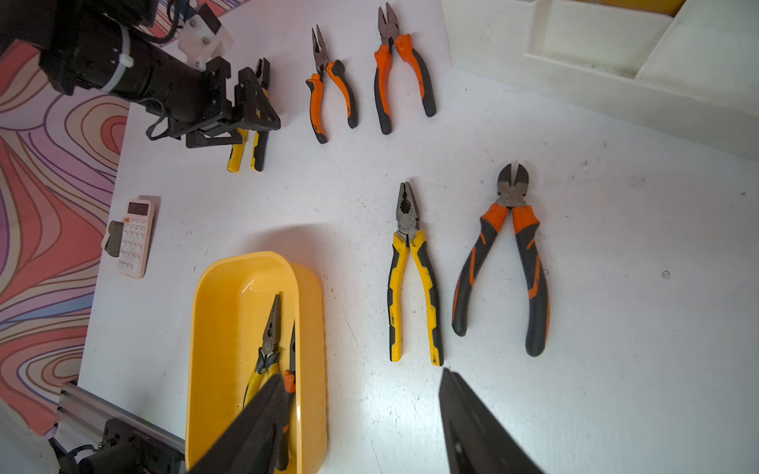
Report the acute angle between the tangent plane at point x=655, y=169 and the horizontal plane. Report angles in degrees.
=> Roughly 0°
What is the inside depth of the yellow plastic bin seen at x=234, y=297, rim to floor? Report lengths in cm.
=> Roughly 5.9 cm
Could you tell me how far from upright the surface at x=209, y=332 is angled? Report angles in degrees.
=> Roughly 9°
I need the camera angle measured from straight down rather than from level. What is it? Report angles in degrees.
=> Roughly 24°
